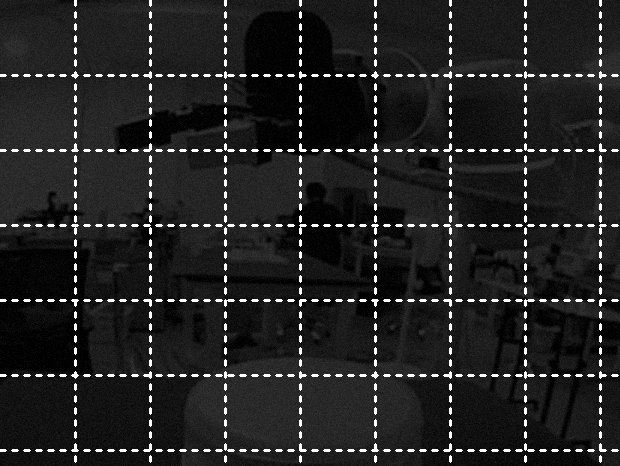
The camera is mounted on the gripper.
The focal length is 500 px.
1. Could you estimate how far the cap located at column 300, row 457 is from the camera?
0.065 meters
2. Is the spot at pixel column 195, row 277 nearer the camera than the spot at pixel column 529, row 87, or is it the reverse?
The spot at pixel column 529, row 87
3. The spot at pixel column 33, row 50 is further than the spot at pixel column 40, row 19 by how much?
0.468 meters
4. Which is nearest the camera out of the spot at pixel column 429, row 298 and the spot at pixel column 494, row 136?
The spot at pixel column 494, row 136
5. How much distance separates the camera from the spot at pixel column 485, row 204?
0.408 meters
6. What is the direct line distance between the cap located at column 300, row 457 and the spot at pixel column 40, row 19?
3.641 meters
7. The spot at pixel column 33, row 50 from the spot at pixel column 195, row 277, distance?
3.009 meters
